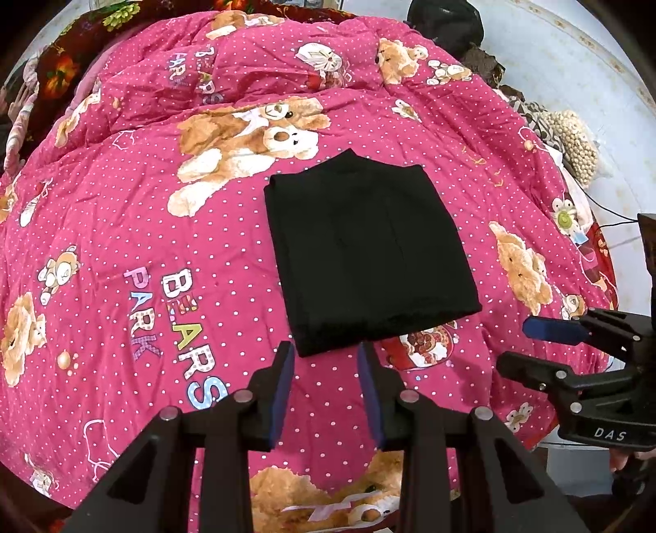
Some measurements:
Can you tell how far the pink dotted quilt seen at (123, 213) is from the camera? 24.7 centimetres.
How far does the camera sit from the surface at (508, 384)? 22.6 centimetres.
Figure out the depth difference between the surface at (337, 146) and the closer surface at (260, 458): 13.9 centimetres.
